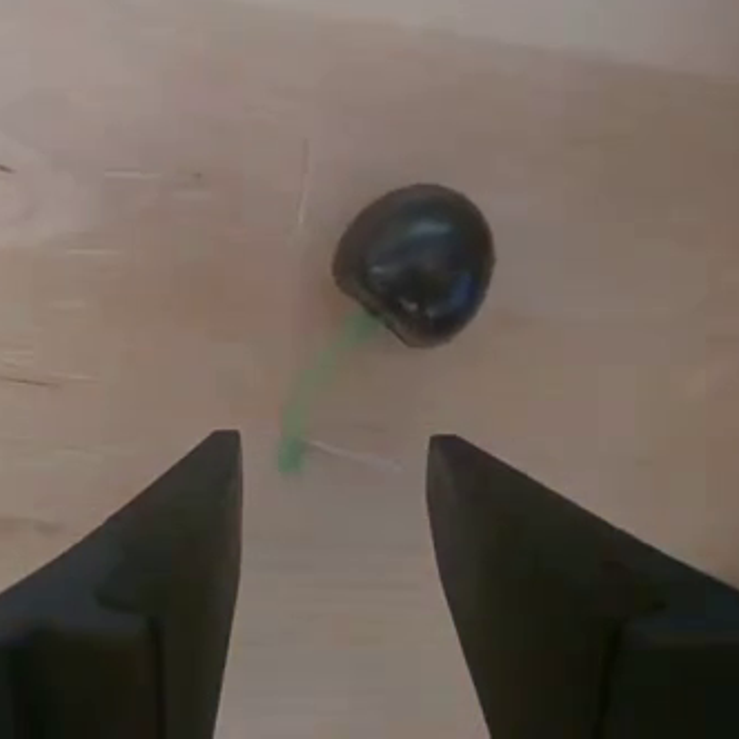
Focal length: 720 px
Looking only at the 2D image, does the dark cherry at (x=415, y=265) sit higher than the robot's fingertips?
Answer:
yes
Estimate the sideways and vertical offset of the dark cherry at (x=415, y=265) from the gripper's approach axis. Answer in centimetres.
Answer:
right by 1.2 cm and up by 2.6 cm
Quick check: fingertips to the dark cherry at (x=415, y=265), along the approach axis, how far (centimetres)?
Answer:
1.6 cm
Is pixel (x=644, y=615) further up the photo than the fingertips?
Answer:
no
